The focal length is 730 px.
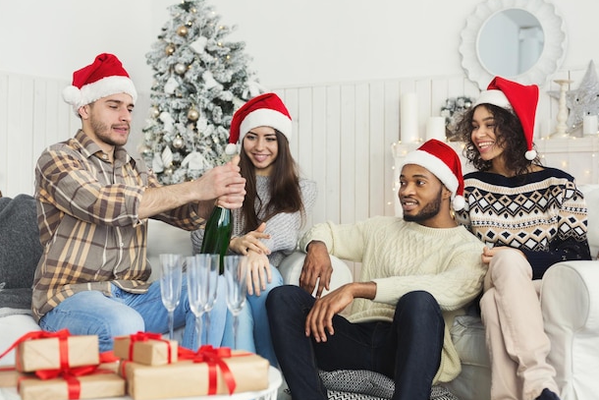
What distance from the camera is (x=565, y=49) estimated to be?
4.15m

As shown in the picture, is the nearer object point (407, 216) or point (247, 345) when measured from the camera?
point (247, 345)

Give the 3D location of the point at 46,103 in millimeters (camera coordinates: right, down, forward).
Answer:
(-1645, -626, 4780)

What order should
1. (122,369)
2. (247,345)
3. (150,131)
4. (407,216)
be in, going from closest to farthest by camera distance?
(122,369) < (247,345) < (407,216) < (150,131)

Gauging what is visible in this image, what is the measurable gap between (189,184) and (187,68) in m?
2.42

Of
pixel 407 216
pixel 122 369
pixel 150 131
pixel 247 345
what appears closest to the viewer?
pixel 122 369

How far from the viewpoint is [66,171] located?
6.92ft

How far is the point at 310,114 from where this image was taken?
491 cm

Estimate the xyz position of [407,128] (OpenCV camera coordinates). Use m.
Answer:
(0.64, -0.43, 4.39)

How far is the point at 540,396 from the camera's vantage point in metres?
2.00

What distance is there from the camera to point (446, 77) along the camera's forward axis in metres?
4.47

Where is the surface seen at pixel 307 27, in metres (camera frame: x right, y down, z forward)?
(0.06, -1.15, 4.87)

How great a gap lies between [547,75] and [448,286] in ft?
7.66

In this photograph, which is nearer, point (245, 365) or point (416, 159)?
point (245, 365)

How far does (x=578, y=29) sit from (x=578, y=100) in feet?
1.44

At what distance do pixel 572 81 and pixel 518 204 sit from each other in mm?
1652

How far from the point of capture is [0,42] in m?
4.49

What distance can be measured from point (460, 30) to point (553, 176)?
1.97 meters

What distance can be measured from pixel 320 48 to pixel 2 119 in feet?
6.76

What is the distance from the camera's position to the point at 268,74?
5020mm

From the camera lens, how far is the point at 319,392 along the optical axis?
2.12 meters

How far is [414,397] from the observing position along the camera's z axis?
200cm
